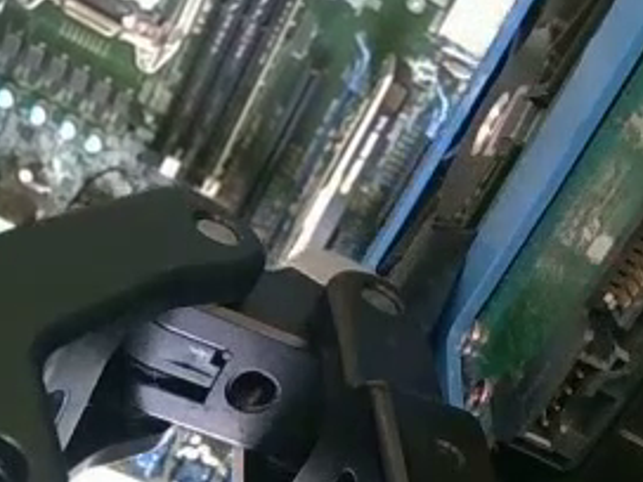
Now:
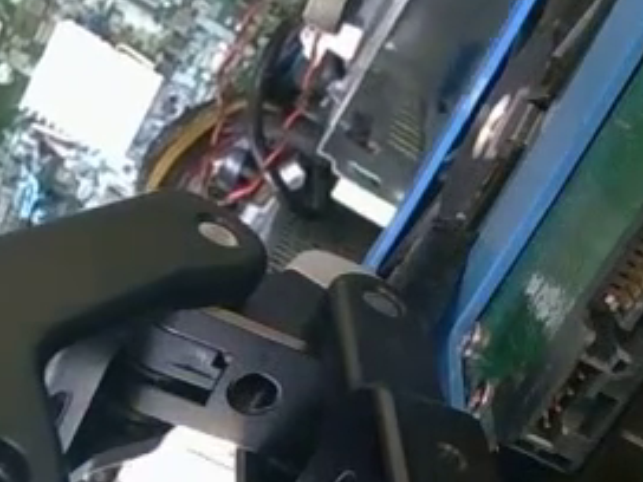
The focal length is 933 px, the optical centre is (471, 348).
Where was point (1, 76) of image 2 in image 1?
[413, 6]
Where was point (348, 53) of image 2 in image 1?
out of view
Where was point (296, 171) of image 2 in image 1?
out of view
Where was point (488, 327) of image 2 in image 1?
moved
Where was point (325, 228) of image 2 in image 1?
out of view
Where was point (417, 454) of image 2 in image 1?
on the gripper
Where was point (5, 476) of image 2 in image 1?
on the gripper
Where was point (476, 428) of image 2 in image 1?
on the gripper
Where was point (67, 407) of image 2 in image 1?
on the gripper
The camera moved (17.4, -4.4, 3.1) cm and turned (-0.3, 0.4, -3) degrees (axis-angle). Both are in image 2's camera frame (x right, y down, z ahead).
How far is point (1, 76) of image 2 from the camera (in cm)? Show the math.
Same point in image 1: (413, 6)
Lens distortion: small
Without the rotation = (413, 6) rotated by (0.3, -0.4, 3) degrees = (424, -2)
Parallax in x = 424 - 1 = 423 px
Pixels from centre = 424 - 471 = -47 px
Depth = (focal length * move right - pixels from centre * move ahead) / parallax = (933 * 17.4 - (-47) * 3.1) / 423 = (16234.2 - (-145.7)) / 423 = 16379.9 / 423 = 38.7 cm
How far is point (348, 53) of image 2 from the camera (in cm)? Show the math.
Same point in image 1: out of view, so can't triangulate
Depth: about 33.3 cm
